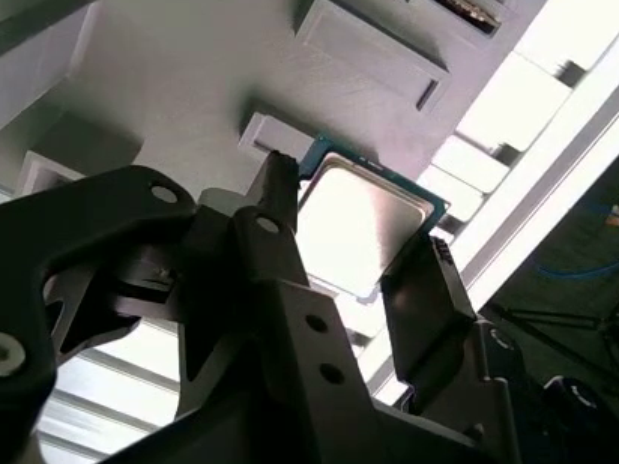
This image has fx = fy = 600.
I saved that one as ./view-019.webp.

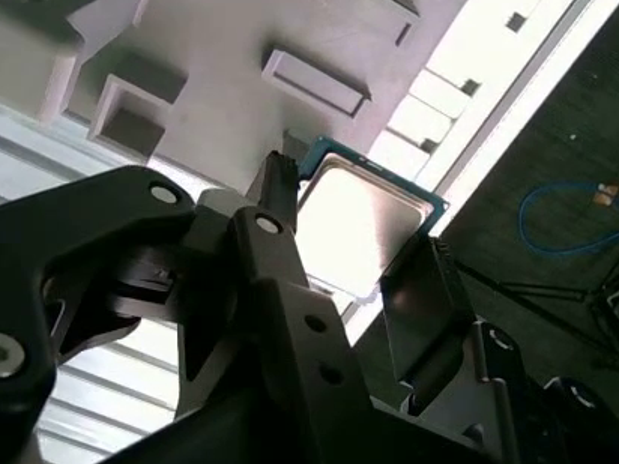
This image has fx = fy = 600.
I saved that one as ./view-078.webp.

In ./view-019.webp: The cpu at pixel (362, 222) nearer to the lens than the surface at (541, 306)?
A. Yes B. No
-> A. Yes
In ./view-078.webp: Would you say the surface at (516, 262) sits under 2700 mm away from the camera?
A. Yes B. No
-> A. Yes
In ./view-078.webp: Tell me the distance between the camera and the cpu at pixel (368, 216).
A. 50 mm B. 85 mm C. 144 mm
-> C. 144 mm
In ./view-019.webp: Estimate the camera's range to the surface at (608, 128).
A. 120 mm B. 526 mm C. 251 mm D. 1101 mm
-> C. 251 mm
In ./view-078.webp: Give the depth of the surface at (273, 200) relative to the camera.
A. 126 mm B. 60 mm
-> A. 126 mm
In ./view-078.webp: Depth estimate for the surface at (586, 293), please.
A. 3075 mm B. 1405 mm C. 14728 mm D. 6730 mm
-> B. 1405 mm
